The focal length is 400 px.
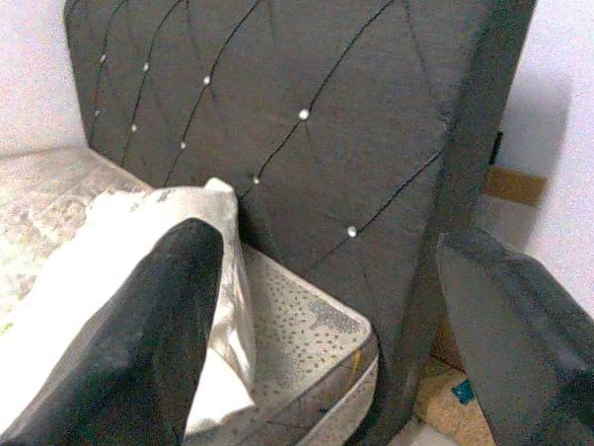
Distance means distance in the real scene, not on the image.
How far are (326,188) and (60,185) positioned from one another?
0.847m

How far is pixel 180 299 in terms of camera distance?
69mm

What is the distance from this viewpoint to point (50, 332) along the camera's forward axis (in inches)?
19.57

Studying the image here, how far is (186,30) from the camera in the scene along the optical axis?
79.3 cm

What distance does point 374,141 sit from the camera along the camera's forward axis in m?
0.577

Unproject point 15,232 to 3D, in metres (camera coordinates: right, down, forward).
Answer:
(-0.630, 0.021, 0.905)

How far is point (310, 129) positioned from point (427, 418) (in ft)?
2.336

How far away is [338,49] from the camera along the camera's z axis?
1.887ft

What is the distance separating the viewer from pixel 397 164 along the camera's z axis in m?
0.564

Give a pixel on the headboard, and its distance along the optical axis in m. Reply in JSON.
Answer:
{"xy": [311, 120], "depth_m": 0.642}

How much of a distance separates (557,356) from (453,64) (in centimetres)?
49.5

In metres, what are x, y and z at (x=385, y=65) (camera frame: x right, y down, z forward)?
(0.118, -0.210, 0.537)

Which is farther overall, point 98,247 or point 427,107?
point 98,247

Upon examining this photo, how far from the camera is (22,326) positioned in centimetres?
52.7

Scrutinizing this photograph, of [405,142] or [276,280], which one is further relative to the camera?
[276,280]

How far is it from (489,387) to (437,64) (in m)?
0.490

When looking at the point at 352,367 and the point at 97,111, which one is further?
the point at 97,111

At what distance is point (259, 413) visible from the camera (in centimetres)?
52.9
